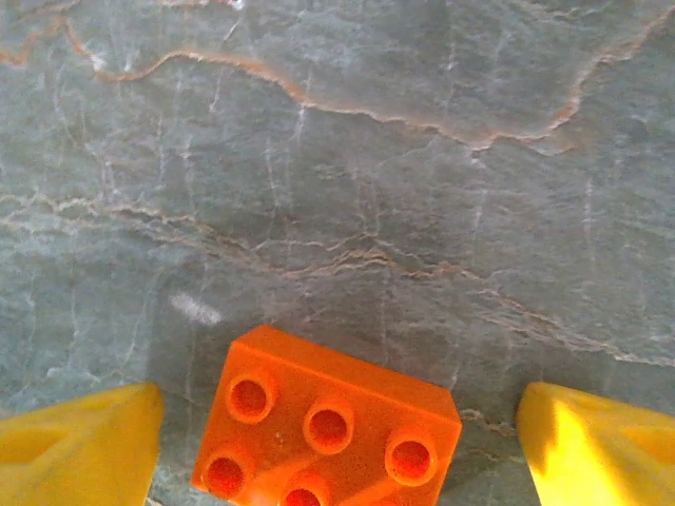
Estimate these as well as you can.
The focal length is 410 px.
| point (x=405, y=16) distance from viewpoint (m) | 0.095 |
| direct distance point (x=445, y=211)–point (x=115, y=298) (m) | 0.086 |
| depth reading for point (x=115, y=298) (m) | 0.106 |
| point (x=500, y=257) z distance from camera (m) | 0.093 |
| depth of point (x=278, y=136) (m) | 0.100 |
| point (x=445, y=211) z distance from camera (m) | 0.095 |
